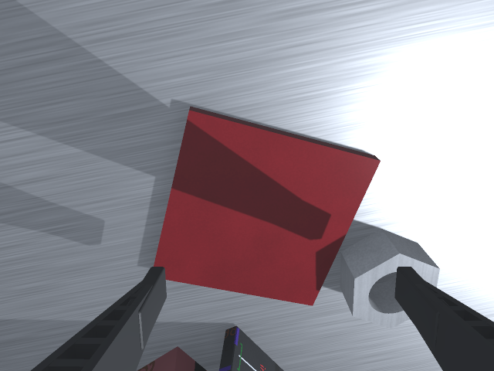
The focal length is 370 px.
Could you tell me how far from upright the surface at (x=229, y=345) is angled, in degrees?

0

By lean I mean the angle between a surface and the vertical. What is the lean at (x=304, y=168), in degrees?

90

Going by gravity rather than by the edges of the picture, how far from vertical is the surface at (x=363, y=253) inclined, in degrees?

0

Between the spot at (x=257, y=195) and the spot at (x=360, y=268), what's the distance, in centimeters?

5.7

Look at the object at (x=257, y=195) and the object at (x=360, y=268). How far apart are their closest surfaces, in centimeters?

0.5

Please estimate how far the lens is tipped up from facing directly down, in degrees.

26

